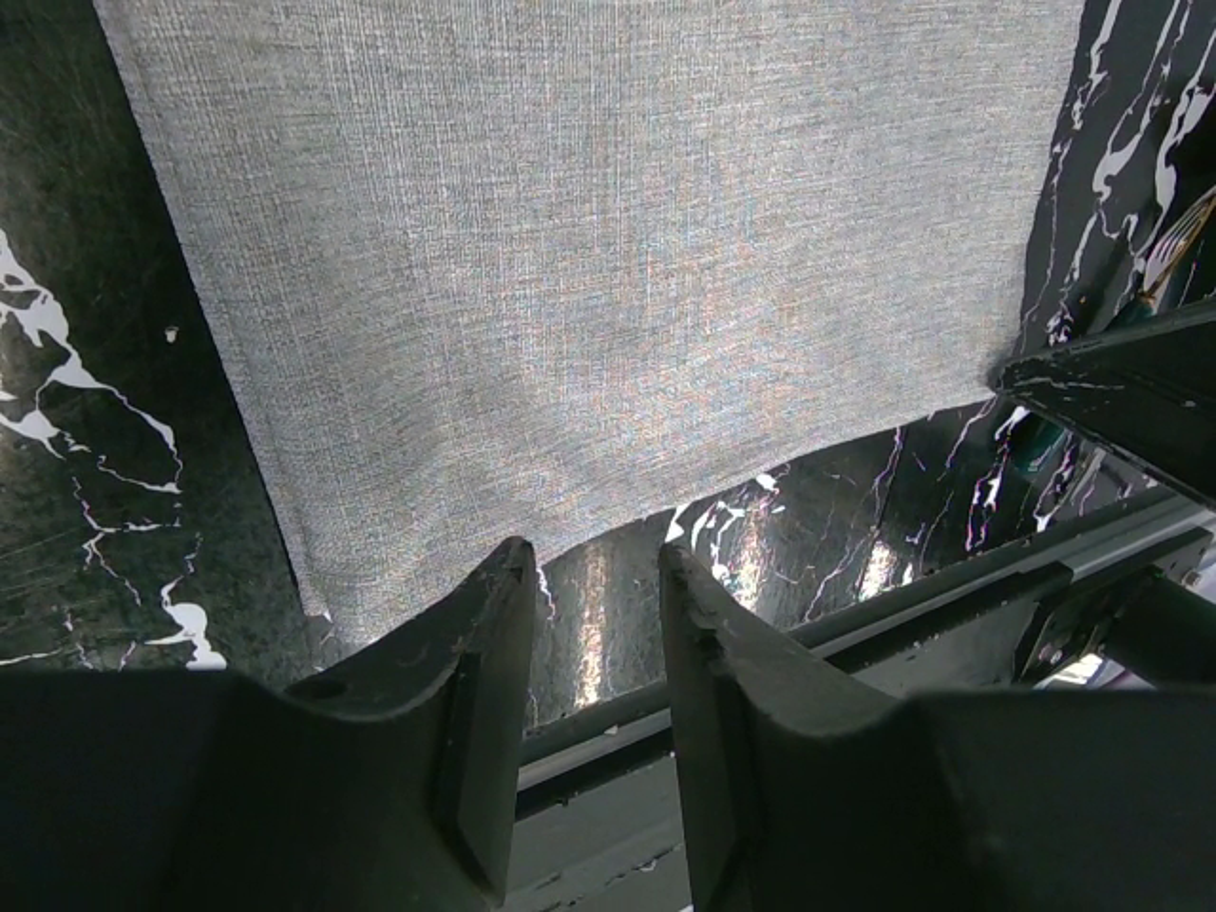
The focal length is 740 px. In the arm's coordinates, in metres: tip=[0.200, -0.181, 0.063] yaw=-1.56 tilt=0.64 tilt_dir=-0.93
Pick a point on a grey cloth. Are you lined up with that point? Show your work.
Grey cloth: pixel (546, 266)
Going straight down, the gripper lands at: (496, 451)
Offset right in the image ≈ 0.013 m
Offset up in the image ≈ 0.046 m
Image right, in the arm's axes = (cos(yaw), sin(yaw)) = (cos(-1.56), sin(-1.56)) = (0.011, -1.000)
Image up, in the arm's axes = (-sin(yaw), cos(yaw)) = (1.000, 0.011)
Move = offset right · image right + offset up · image up = 0.013 · (0.011, -1.000) + 0.046 · (1.000, 0.011) = (0.046, -0.012) m
Goal = tip + move = (0.200, -0.181) + (0.046, -0.012) = (0.246, -0.193) m
Distance to move = √(0.046² + (-0.012)²) = 0.048 m
Lined up (within 0.02 m)? 0.048 ≥ 0.02, so no
